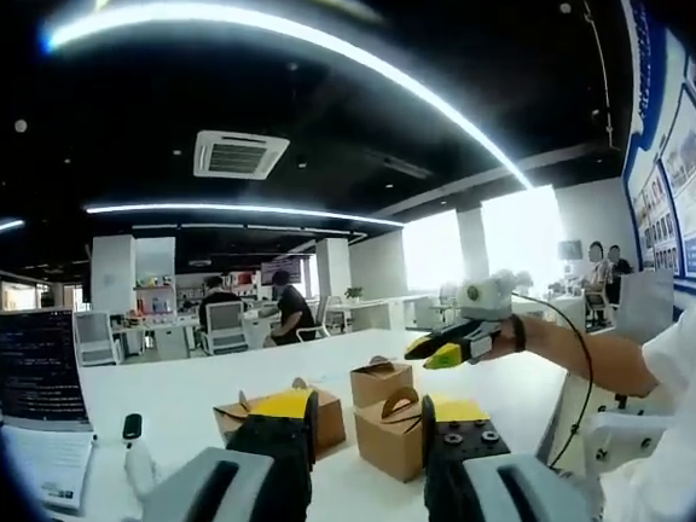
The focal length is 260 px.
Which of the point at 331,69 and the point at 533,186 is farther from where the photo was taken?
the point at 533,186

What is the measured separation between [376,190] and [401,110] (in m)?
2.063

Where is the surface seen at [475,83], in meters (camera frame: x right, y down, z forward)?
(1.190, -1.759, 1.811)

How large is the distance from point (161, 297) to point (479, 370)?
3898 millimetres

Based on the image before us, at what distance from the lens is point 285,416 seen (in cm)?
7.9

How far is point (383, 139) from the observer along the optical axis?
2879 mm

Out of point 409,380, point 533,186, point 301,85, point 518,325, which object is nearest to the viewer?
point 518,325

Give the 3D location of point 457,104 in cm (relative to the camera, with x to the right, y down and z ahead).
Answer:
(111.0, -167.6, 214.3)

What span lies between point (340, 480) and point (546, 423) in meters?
0.340

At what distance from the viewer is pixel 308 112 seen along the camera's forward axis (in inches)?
88.33

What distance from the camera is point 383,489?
21.7cm

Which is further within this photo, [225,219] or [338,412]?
[225,219]

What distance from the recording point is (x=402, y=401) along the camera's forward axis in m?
0.310

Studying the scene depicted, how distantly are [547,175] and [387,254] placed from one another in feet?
12.444

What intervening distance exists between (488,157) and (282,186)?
3215mm

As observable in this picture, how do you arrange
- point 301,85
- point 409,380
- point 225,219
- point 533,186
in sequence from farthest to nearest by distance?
point 225,219, point 533,186, point 301,85, point 409,380

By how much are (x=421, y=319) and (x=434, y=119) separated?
143.27 inches

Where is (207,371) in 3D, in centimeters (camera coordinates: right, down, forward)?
(-51.9, 38.8, 76.2)

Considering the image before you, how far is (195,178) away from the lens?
114.85 inches

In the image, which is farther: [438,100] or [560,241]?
[560,241]

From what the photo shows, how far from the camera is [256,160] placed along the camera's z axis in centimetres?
242.5

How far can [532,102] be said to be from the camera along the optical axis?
1.869 metres

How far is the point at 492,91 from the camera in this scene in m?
1.870
